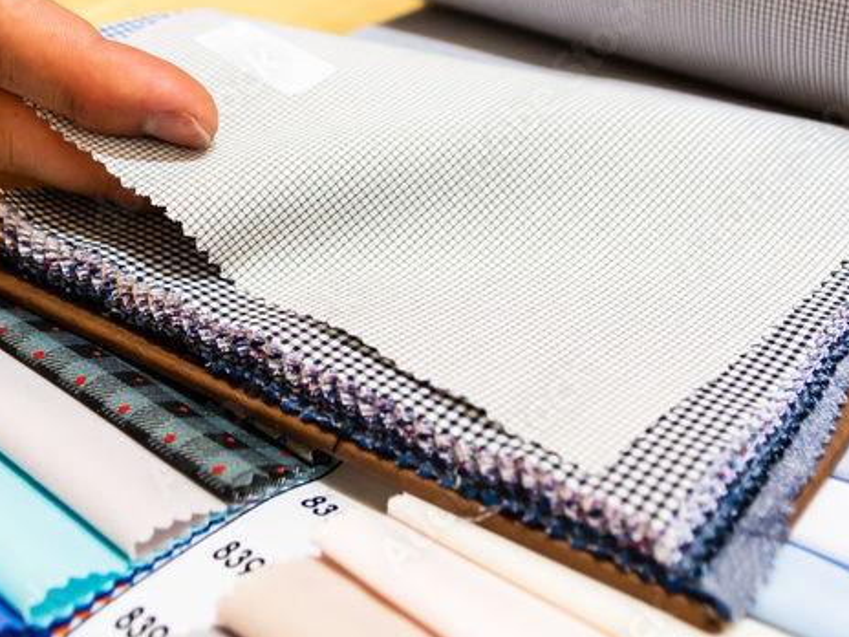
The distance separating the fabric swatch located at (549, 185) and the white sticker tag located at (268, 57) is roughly eight centimetres.
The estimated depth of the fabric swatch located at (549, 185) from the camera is thirty-one centimetres.
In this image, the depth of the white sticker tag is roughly thirty-four centimetres.
